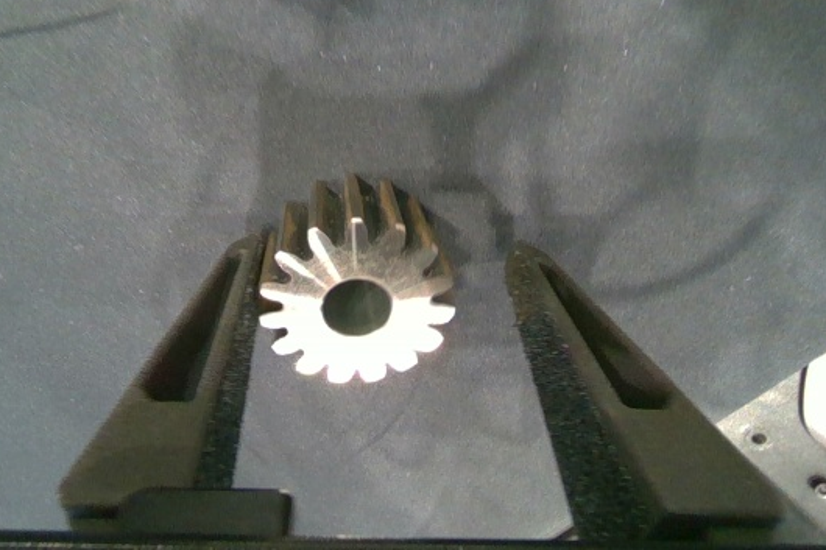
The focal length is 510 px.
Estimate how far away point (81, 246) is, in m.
0.125
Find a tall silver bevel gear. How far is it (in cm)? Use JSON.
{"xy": [352, 301], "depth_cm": 11.4}
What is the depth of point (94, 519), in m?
0.063
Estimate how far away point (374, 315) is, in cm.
11.5
